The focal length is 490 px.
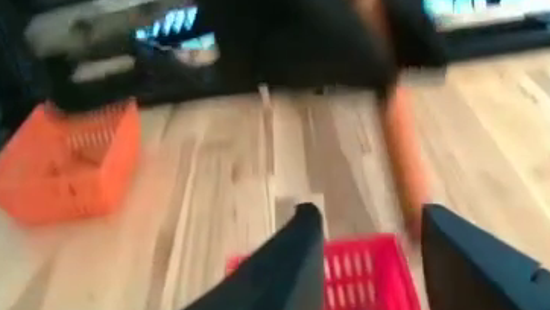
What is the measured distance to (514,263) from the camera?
0.236 feet

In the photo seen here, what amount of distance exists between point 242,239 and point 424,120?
0.241m

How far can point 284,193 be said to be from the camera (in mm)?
464

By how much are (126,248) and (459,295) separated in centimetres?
39.9

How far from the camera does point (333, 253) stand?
0.323 m

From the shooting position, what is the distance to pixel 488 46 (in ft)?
2.018

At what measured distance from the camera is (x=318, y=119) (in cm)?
56.5

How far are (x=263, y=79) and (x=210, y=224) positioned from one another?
0.311m

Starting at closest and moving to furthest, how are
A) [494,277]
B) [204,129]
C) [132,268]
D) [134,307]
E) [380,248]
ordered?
[494,277] → [380,248] → [134,307] → [132,268] → [204,129]

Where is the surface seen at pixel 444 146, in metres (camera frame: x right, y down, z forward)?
(0.171, -0.008, 0.479)

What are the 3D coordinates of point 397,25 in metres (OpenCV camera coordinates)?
(0.027, -0.028, 0.104)

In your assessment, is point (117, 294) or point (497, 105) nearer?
point (117, 294)

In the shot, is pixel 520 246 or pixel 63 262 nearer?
pixel 520 246

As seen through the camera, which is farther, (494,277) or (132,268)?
(132,268)

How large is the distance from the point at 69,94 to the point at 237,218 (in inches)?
11.37

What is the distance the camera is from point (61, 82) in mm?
168

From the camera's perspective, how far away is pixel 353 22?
10.7 centimetres

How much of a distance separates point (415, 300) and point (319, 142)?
0.890 feet

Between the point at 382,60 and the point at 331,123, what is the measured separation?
1.479 feet

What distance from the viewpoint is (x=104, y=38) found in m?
0.161

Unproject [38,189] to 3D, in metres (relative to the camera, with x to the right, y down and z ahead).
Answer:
(-0.203, 0.029, 0.452)

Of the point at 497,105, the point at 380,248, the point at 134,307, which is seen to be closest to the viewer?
the point at 380,248

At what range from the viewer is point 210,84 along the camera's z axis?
2.099 ft
